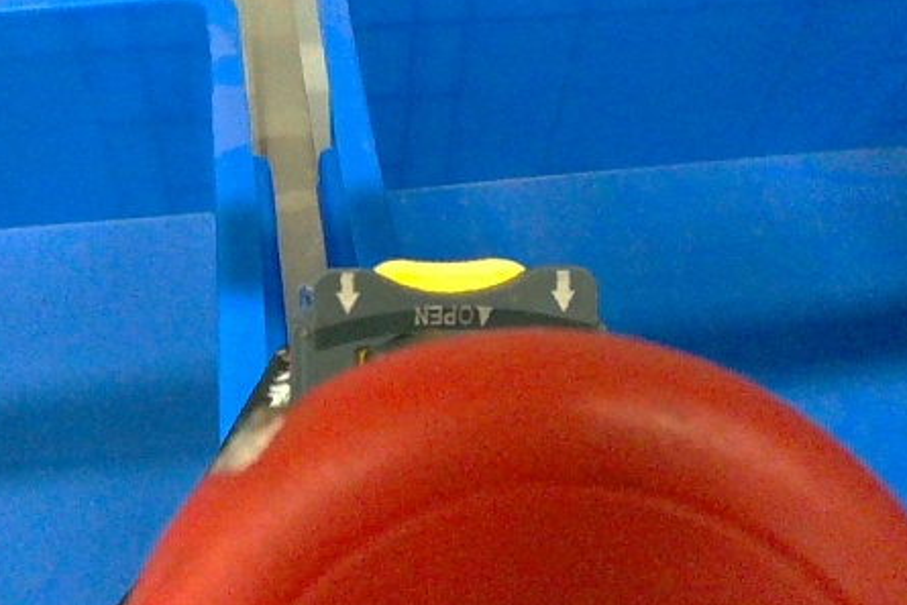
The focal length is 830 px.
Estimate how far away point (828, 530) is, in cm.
6.4
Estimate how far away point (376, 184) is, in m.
0.32
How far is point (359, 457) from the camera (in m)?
0.07
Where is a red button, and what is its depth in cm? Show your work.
Location: (539, 500)
Endpoints: (194, 495), (893, 495)
Size in the image = 893 - 194 = 699 px
Physical size ≈ 6.0 cm
Distance = focal length * physical size / size in the image = 830 * 6.0 / 699 = 7.1 cm
